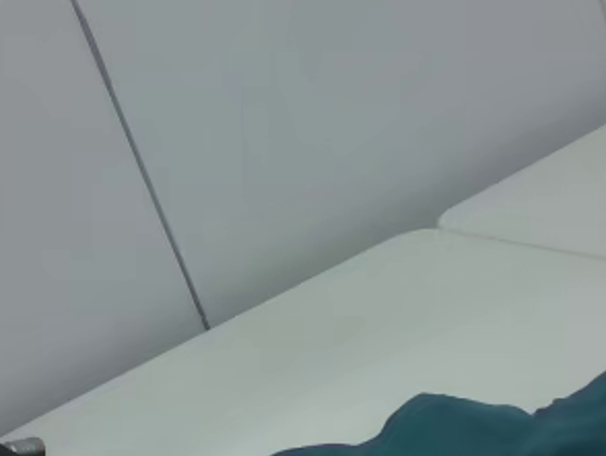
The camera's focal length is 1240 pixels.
2000 millimetres — is pixel x=524, y=246 closer than that to the camera?
A: No
B: Yes
B
camera to pixel x=431, y=91 distance pls
A: 959 millimetres
B: 524 millimetres
A
Estimate depth: pixel x=264, y=391.
A: 735 millimetres
B: 1549 millimetres
C: 166 millimetres
D: 349 millimetres
A
From the viewpoint of this shot, is pixel x=15, y=409 under 370 millimetres away?
A: Yes
B: No
B
In this picture, how far from the camera is pixel x=9, y=405?
A: 534 millimetres
B: 1377 millimetres
C: 858 millimetres
C
Quick one: depth of pixel x=388, y=69?
A: 1599 millimetres
B: 941 millimetres
B
Between pixel x=139, y=83 and pixel x=524, y=246, what's the distance?
A: 284 millimetres
B: 584 millimetres
A
Distance of pixel x=139, y=83 from the lens?
A: 606 millimetres
B: 866 millimetres
B
